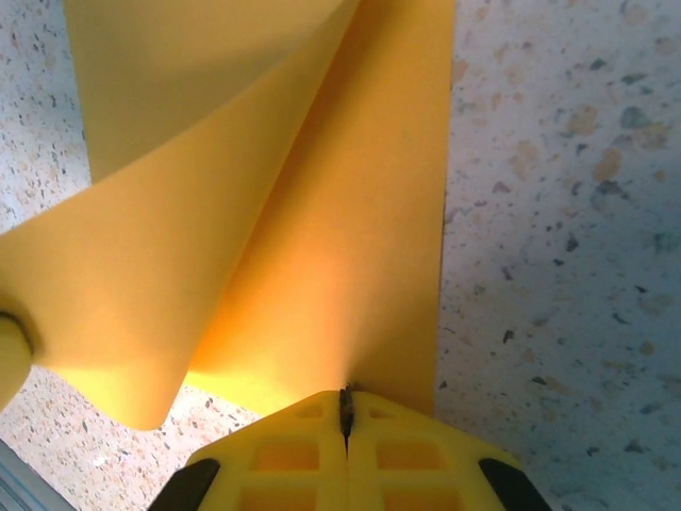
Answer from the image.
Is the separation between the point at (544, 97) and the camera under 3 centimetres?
Nope.
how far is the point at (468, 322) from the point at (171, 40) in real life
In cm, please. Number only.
9.0
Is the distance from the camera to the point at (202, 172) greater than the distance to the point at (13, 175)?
Nope.
